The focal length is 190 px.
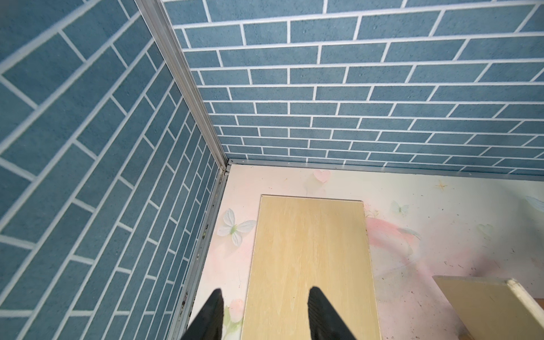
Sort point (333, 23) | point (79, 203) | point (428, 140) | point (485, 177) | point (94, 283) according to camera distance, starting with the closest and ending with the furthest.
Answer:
point (79, 203)
point (94, 283)
point (333, 23)
point (428, 140)
point (485, 177)

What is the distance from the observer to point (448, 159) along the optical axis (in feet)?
1.821

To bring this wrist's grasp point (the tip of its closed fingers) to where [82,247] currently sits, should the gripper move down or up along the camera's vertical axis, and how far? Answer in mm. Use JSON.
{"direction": "down", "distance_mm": 37}

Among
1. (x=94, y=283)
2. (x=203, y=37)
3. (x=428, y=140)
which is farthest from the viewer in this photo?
(x=428, y=140)

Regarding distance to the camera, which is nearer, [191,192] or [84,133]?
[84,133]

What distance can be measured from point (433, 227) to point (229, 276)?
555 millimetres

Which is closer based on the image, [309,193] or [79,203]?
[79,203]

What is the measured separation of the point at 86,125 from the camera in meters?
0.269

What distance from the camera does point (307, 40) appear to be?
1.198 feet

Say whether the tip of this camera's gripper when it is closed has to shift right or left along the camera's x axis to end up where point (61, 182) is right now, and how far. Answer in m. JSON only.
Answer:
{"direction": "left", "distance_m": 0.263}

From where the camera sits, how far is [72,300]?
0.868 feet

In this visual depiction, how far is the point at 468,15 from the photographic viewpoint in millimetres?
305

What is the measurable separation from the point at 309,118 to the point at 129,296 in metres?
0.543

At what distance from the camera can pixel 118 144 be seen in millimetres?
319

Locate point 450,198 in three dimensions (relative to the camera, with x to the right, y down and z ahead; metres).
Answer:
(0.528, 0.043, 0.543)

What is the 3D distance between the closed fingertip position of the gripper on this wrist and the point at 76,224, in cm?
31.4

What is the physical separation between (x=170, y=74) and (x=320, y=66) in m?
0.329

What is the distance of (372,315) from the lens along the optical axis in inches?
16.72

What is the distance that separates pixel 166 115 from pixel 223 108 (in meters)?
0.157

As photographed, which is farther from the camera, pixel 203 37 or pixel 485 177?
pixel 485 177

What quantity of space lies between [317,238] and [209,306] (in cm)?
48.1

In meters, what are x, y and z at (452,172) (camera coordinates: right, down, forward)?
(0.571, -0.027, 0.581)

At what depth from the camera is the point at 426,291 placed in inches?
17.33

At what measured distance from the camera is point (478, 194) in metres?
0.541

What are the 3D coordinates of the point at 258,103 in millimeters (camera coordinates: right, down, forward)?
(-20, -193, 501)

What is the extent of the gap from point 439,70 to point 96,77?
23.50 inches

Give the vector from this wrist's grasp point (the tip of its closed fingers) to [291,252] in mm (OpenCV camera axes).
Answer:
(70, 126, 414)
